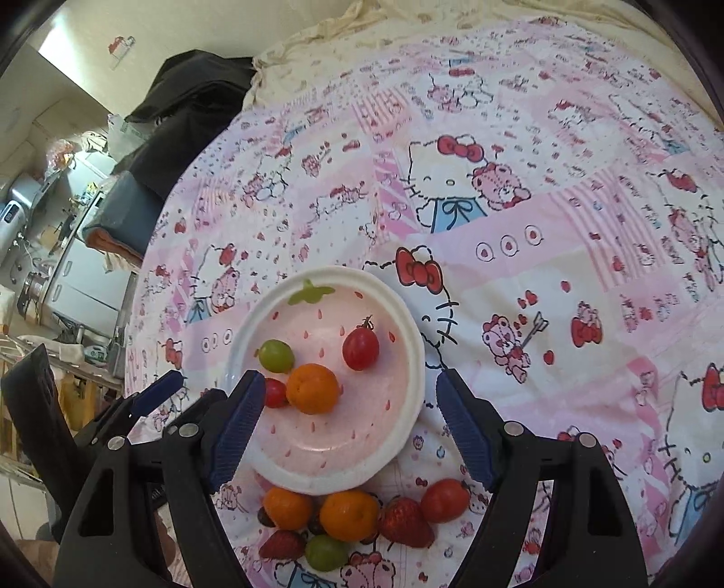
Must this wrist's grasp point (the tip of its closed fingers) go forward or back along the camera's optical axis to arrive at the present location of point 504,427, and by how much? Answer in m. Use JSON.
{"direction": "back", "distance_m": 0.059}

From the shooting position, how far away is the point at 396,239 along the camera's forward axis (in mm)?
228

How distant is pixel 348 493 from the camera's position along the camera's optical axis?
6.41 inches

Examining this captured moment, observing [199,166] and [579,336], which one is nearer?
[579,336]

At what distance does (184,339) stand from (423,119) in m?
0.42

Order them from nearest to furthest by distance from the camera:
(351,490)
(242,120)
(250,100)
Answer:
(351,490) < (242,120) < (250,100)

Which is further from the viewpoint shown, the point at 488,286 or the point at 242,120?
the point at 242,120

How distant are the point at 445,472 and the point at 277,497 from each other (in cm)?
13.1

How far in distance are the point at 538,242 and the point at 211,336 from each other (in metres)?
0.35

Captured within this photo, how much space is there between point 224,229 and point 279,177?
0.12 m

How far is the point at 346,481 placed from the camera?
0.17m

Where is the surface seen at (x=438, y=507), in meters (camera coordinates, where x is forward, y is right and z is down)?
(0.134, 0.055, 0.131)

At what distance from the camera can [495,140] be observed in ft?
0.75

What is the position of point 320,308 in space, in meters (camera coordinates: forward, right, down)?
(0.268, -0.029, 0.008)

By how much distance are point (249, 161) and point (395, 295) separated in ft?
1.40

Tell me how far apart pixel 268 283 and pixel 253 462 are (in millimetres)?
185

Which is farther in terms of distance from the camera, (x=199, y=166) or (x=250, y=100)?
(x=250, y=100)

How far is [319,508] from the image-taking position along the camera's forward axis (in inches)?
6.88

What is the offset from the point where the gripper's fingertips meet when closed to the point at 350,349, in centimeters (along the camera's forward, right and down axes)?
(8.4, -0.1, 0.1)

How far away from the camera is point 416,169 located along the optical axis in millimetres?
266

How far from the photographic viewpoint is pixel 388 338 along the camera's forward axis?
0.22 meters

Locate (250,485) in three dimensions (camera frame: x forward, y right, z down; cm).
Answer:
(21.3, -9.7, 17.8)

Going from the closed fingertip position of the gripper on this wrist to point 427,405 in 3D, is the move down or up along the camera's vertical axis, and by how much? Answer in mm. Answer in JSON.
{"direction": "down", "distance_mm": 36}

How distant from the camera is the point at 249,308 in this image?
0.29m

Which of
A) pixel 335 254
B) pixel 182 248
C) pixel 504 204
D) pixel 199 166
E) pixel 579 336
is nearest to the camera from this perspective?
pixel 579 336

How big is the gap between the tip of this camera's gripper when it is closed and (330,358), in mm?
119

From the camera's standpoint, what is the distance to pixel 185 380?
0.981 ft
